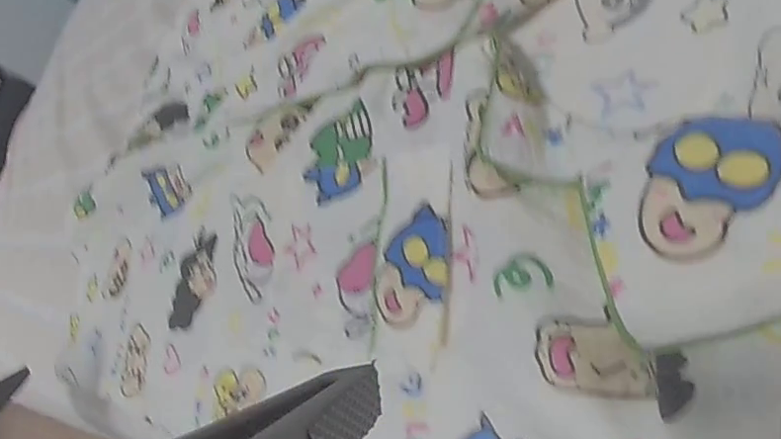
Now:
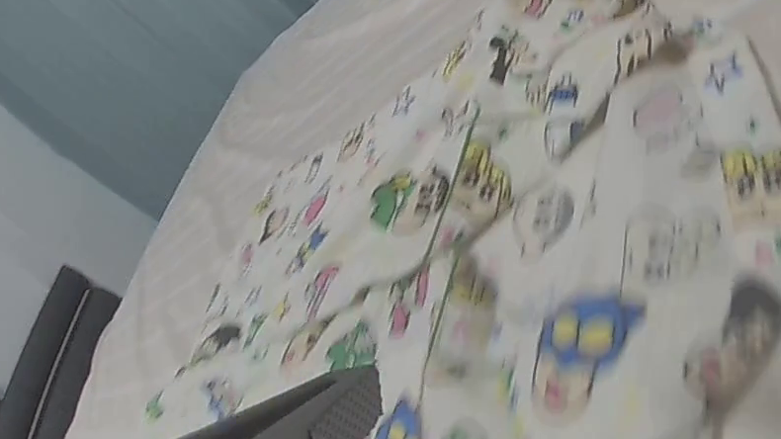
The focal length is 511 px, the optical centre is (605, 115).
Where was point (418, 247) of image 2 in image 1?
[444, 28]
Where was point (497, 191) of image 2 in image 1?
out of view
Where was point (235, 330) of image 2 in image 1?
[182, 109]
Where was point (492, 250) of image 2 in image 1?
[540, 29]
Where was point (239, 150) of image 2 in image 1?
out of view
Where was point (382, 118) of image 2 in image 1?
out of view
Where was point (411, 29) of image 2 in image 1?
out of view
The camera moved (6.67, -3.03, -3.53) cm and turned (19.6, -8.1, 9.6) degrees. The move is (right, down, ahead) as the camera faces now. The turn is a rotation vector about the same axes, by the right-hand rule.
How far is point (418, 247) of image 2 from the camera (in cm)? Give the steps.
In image 1: (444, 28)
Lens distortion: too large to triangulate
Estimated depth ~ 30.6 cm
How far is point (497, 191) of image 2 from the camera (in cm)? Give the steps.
In image 1: out of view, so can't triangulate
Estimated depth ~ 28.9 cm
